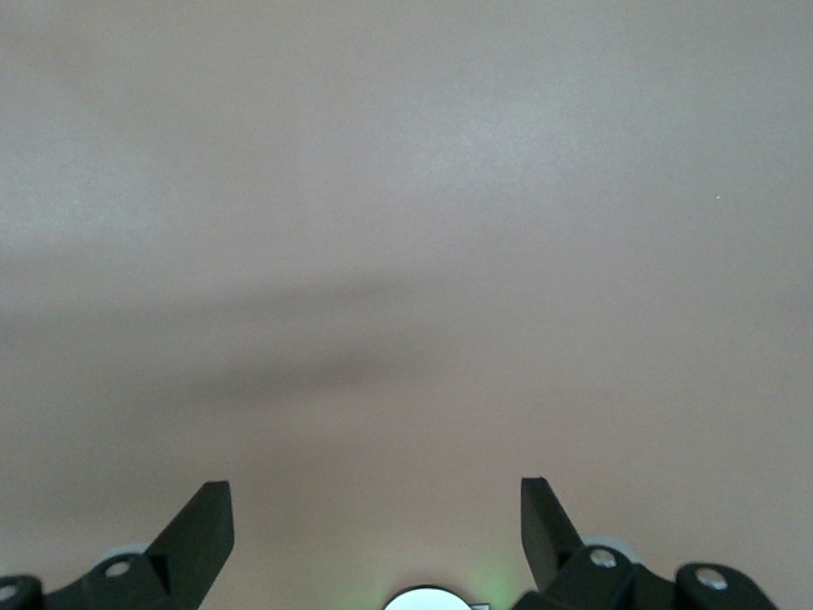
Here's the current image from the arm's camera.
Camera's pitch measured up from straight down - 12 deg
